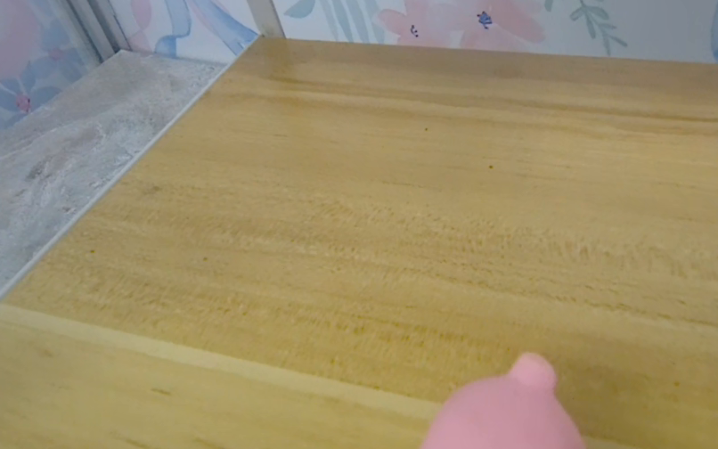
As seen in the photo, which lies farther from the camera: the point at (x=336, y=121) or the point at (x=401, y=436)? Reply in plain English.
The point at (x=336, y=121), by depth.

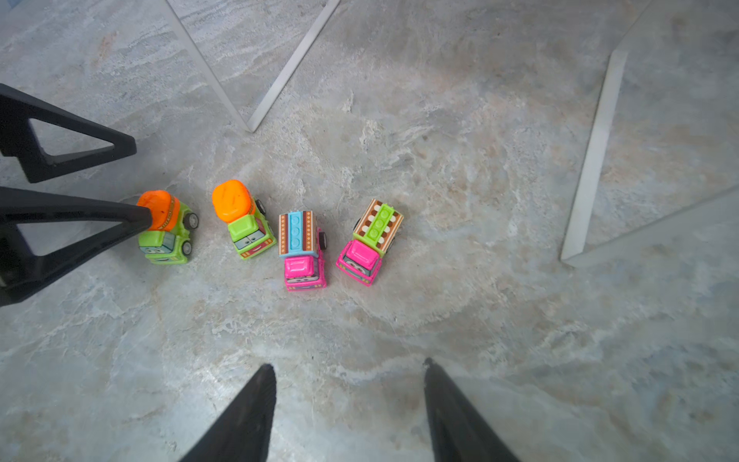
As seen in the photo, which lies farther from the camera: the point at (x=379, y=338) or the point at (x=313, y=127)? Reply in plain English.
The point at (x=313, y=127), by depth.

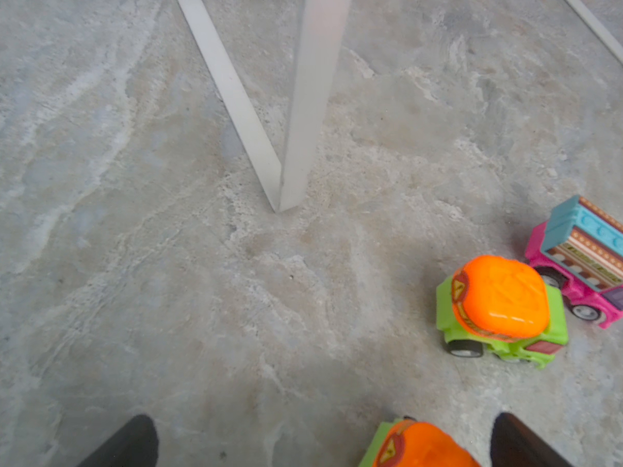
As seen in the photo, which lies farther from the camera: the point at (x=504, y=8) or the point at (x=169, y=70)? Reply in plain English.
The point at (x=504, y=8), by depth.

